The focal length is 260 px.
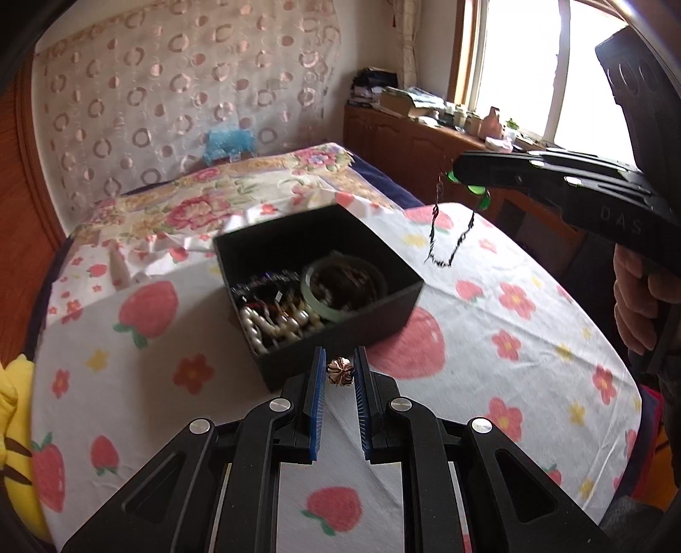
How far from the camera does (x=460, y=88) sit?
1310 millimetres

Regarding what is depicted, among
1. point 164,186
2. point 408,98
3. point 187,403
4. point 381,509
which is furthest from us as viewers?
point 408,98

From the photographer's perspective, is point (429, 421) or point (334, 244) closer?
point (429, 421)

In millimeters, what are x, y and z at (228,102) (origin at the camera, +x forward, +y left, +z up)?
(1377, 788, 1316)

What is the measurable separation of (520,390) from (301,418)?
0.675 ft

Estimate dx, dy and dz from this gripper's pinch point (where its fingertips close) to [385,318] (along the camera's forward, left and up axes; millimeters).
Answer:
(51, -32, 14)

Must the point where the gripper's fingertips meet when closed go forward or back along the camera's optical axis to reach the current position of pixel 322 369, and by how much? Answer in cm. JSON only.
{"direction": "back", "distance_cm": 2.9}

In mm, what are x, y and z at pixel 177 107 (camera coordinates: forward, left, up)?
(1182, 1092, 1217)

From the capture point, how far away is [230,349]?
19.4 centimetres

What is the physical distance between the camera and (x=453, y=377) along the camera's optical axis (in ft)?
0.619

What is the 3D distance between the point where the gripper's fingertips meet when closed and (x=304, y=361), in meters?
0.041

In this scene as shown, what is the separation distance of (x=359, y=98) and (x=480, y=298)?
2100 mm

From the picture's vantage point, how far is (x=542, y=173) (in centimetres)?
8.1

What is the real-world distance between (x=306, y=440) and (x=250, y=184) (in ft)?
3.674

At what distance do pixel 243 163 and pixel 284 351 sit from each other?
1.265 m

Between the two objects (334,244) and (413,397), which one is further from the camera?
(334,244)

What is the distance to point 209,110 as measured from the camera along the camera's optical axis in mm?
1342

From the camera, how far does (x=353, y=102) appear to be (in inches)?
68.65

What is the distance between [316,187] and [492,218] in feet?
2.954

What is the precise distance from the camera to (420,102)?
1267mm

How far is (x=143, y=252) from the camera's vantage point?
2.095 ft

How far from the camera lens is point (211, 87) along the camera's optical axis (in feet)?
4.016

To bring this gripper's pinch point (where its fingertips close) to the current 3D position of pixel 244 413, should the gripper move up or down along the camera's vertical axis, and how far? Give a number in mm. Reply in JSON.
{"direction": "down", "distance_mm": 51}

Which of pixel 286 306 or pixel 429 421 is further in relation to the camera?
pixel 286 306

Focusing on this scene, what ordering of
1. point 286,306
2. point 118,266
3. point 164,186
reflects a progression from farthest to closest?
point 164,186
point 118,266
point 286,306

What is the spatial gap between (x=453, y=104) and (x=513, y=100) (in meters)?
0.449

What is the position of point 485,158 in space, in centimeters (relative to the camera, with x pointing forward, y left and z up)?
(10.8, -7.5, 6.7)
